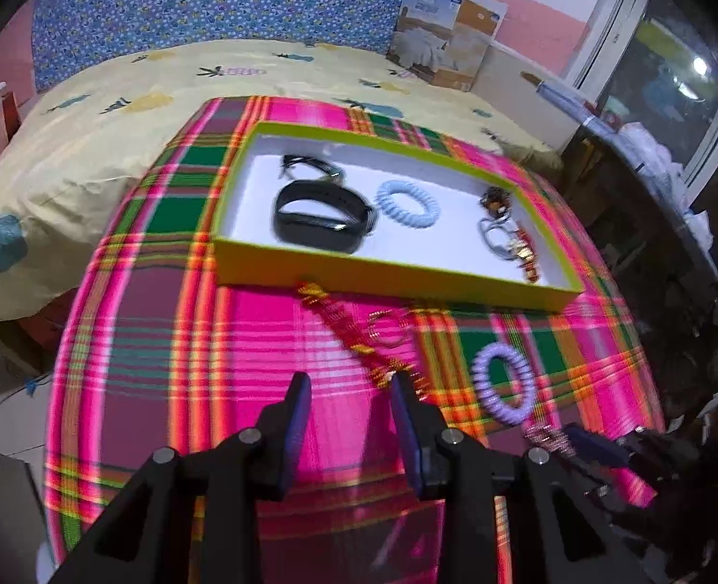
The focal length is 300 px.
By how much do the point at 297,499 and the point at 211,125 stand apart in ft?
1.069

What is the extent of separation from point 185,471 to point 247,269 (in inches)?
3.92

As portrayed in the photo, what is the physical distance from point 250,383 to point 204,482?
64 mm

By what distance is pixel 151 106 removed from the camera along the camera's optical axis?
391 mm

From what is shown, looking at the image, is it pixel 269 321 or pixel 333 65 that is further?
pixel 333 65

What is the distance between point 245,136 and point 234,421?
9.96 inches

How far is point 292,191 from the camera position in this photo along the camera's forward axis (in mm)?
192

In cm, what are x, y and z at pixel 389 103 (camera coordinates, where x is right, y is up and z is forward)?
(8.4, 50.3, 66.8)

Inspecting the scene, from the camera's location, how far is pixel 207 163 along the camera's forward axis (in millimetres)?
204

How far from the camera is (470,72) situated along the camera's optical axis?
3.689 ft

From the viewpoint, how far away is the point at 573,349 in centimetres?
20.8

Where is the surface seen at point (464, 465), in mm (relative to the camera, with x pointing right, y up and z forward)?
(28, -45, 64)

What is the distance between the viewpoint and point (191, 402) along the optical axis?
0.357ft

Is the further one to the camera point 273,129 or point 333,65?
point 333,65

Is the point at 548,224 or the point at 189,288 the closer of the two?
the point at 189,288

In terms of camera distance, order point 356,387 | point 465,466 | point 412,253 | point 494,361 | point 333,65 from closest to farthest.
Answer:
point 465,466 < point 356,387 < point 494,361 < point 412,253 < point 333,65

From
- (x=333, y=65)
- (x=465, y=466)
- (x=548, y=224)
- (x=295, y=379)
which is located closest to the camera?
(x=465, y=466)

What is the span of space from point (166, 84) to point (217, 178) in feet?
2.062

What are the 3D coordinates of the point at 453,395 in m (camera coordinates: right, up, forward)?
(0.053, -0.057, 0.150)

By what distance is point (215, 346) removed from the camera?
127mm

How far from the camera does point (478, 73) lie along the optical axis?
1.146 metres

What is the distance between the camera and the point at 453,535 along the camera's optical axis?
43 millimetres

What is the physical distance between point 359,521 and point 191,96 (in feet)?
2.327
